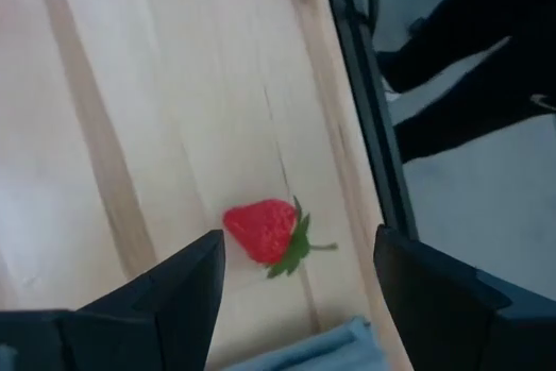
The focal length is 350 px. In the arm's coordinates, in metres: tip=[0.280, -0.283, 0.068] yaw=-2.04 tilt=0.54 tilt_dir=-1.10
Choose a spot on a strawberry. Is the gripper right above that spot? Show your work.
Strawberry: pixel (268, 225)
Spot straight below the gripper: (247, 232)
Gap right in the picture ≈ 0.009 m
Gap up in the picture ≈ 0.002 m
Picture right, in the arm's axes = (cos(yaw), sin(yaw)) = (cos(-2.04), sin(-2.04)) = (-0.452, -0.892)
Picture up, in the arm's axes = (-sin(yaw), cos(yaw)) = (0.892, -0.452)
Move = gap right × picture right + gap up × picture up = 0.009 × (-0.452, -0.892) + 0.002 × (0.892, -0.452) = (-0.002, -0.009) m
New position = tip + move = (0.280, -0.283) + (-0.002, -0.009) = (0.278, -0.292) m
Distance to move = √((-0.002)² + (-0.009)²) = 0.009 m
Lined up (within 0.02 m)? 0.009 < 0.02, so yes
